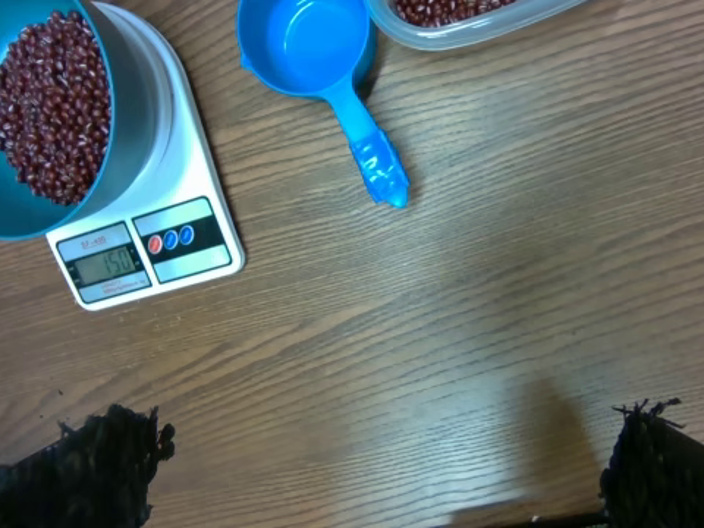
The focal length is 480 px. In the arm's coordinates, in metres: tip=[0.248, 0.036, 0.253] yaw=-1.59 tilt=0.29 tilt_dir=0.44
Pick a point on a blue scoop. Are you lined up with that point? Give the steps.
Blue scoop: at (307, 38)
Spot straight below the gripper: (438, 251)
Error right in the picture ~ -0.096 m
Error up in the picture ~ 0.151 m
Picture right, in the arm's axes = (cos(yaw), sin(yaw)) = (cos(-1.59), sin(-1.59)) = (-0.019, -1.000)
Picture up, in the arm's axes = (-sin(yaw), cos(yaw)) = (1.000, -0.019)
Move = error right * picture right + error up * picture up = -0.096 * (-0.019, -1.000) + 0.151 * (1.000, -0.019) = (0.153, 0.093) m
Target = tip + move = (0.248, 0.036) + (0.153, 0.093) = (0.401, 0.129) m
Length of the move = sqrt(0.153**2 + 0.093**2) = 0.179 m
Lined up (within 0.02 m)? 0.179 >= 0.02, so no
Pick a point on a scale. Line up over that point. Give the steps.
Scale: at (156, 244)
Spot straight below the gripper: (438, 251)
Error right in the picture ~ -0.217 m
Error up in the picture ~ 0.003 m
Picture right, in the arm's axes = (cos(yaw), sin(yaw)) = (cos(-1.59), sin(-1.59)) = (-0.019, -1.000)
Picture up, in the arm's axes = (-sin(yaw), cos(yaw)) = (1.000, -0.019)
Move = error right * picture right + error up * picture up = -0.217 * (-0.019, -1.000) + 0.003 * (1.000, -0.019) = (0.007, 0.217) m
Target = tip + move = (0.248, 0.036) + (0.007, 0.217) = (0.255, 0.253) m
Length of the move = sqrt(0.007**2 + 0.217**2) = 0.217 m
Lined up before the move (within 0.02 m)? 0.217 >= 0.02, so no
